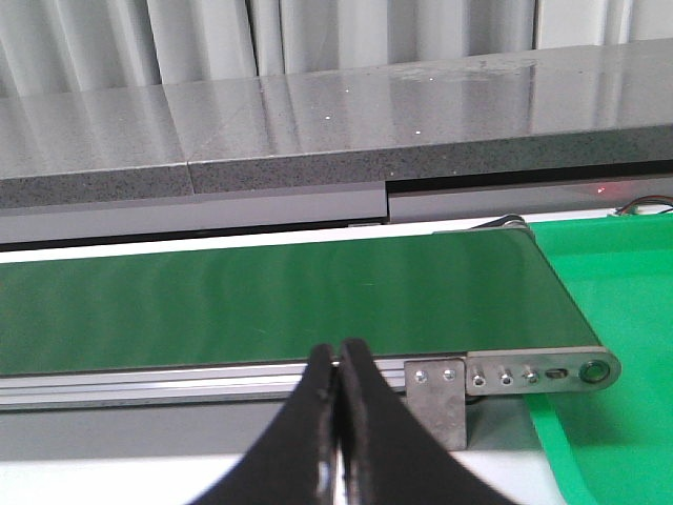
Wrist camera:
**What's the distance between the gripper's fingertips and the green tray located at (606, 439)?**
26.8 centimetres.

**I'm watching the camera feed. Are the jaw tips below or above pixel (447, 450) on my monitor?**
Above.

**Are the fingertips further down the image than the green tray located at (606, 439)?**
No.

